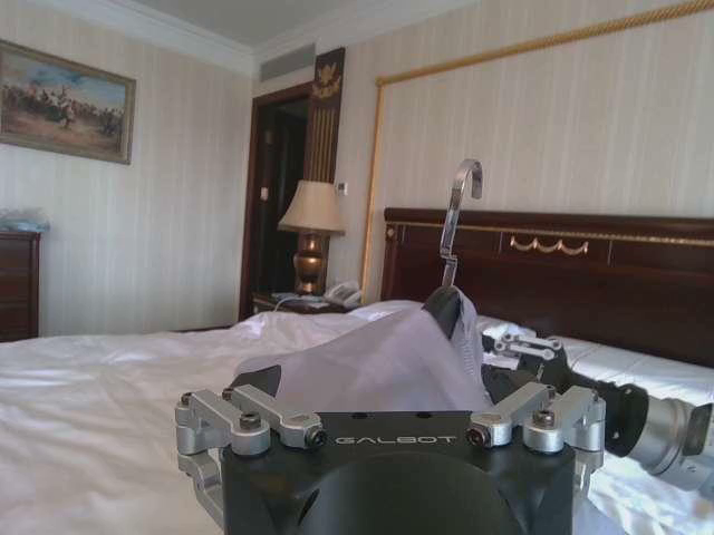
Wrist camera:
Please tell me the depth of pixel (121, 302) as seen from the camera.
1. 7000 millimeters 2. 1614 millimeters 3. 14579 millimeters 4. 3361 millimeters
4.
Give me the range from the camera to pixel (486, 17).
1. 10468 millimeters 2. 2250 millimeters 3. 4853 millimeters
2.
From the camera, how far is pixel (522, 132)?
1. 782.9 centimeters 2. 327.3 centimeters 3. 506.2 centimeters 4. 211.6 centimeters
4.
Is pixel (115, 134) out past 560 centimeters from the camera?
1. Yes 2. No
2.
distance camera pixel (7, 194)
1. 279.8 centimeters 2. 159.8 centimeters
1.
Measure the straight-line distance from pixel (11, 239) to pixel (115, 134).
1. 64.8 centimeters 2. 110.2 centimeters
2.
